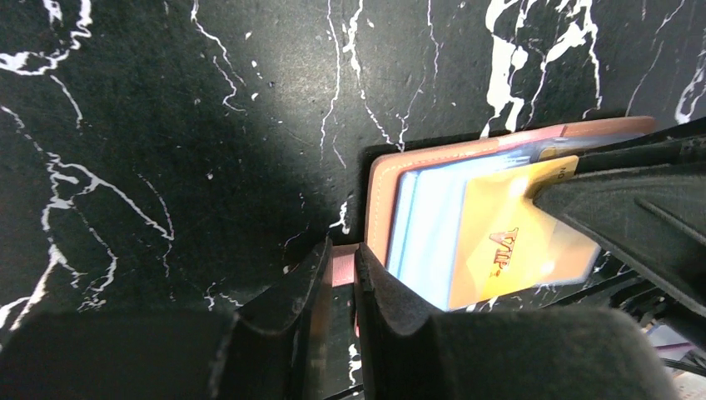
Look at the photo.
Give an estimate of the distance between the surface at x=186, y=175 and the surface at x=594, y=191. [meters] 0.154
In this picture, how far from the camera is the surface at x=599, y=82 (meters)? 0.161
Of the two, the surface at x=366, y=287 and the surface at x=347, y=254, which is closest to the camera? surface at x=366, y=287
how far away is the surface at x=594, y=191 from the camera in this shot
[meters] 0.145
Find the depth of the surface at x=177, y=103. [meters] 0.100
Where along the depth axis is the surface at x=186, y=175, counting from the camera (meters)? 0.112
